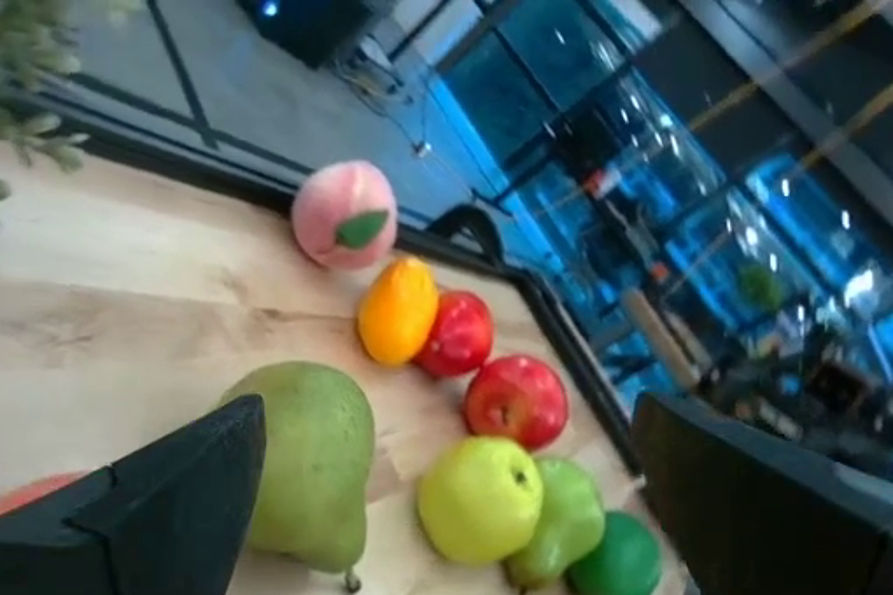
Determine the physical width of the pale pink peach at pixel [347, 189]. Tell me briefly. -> I'd estimate 3.0 inches.
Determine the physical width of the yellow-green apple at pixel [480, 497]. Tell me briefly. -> I'd estimate 2.9 inches.
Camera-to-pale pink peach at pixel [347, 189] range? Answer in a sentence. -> The camera is 15.7 inches from the pale pink peach at pixel [347, 189].
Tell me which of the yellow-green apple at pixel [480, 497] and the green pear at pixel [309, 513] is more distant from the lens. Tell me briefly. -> Looks like the yellow-green apple.
